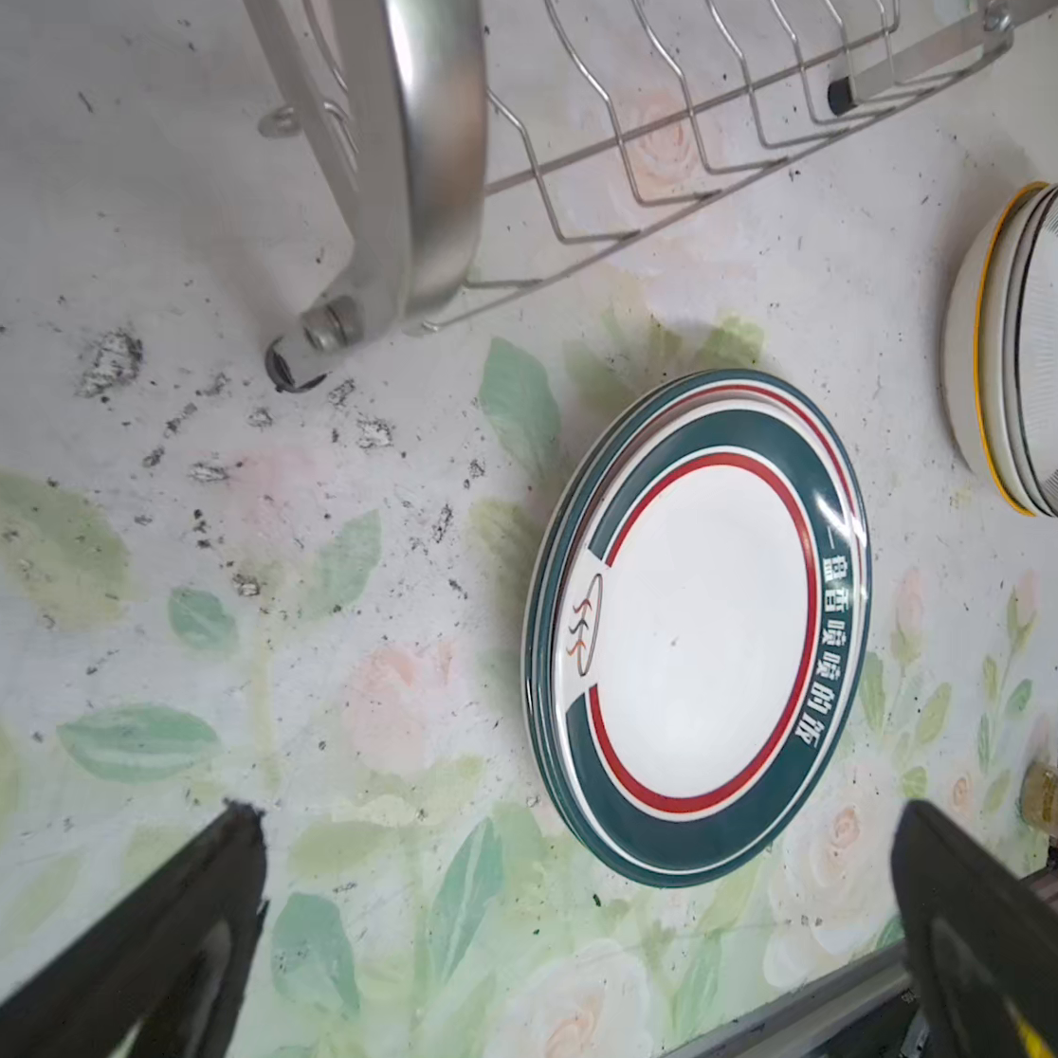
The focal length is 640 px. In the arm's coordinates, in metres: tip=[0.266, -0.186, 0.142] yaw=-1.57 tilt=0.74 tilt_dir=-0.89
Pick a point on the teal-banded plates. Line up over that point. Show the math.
Teal-banded plates: pixel (700, 623)
Where the gripper would land: (332, 644)
Gap right in the image ≈ 0.150 m
Gap up in the image ≈ -0.012 m (measured in the arm's xy plane; from this camera angle, the point appears above the landing spot)
Image right, in the arm's axes = (cos(yaw), sin(yaw)) = (cos(-1.57), sin(-1.57)) = (0.001, -1.000)
Image up, in the arm's axes = (-sin(yaw), cos(yaw)) = (1.000, 0.001)
Move = gap right · image right + gap up · image up = 0.150 · (0.001, -1.000) + (-0.012) · (1.000, 0.001) = (-0.012, -0.150) m
New position = tip + move = (0.266, -0.186) + (-0.012, -0.150) = (0.254, -0.336) m
Distance to move = √((-0.012)² + (-0.150)²) = 0.150 m
Lined up to begin with (within 0.02 m)? 0.150 ≥ 0.02, so no
